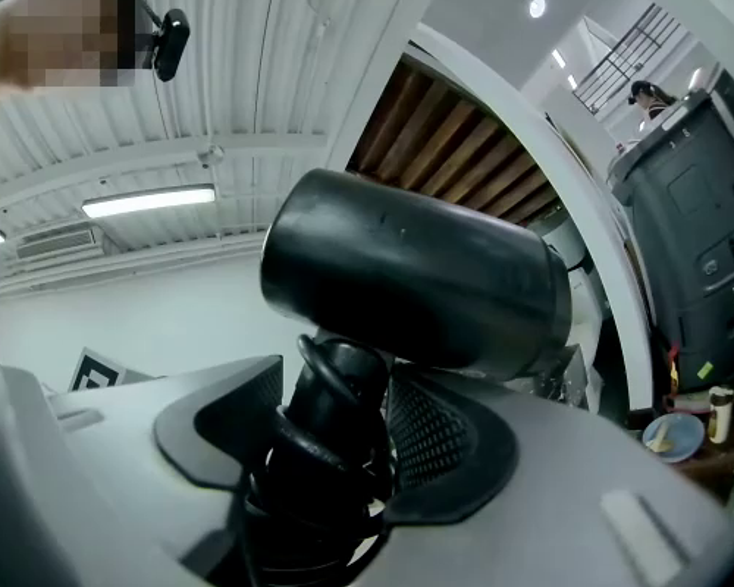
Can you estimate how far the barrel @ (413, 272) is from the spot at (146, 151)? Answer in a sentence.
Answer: The spot at (146, 151) and the barrel @ (413, 272) sit about 208.1 cm from each other.
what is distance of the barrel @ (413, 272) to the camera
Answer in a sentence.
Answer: The distance between the lens and the barrel @ (413, 272) is 8.0 cm.
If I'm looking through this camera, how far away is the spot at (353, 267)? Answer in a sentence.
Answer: In this image, the depth of the spot at (353, 267) is roughly 7.9 cm.
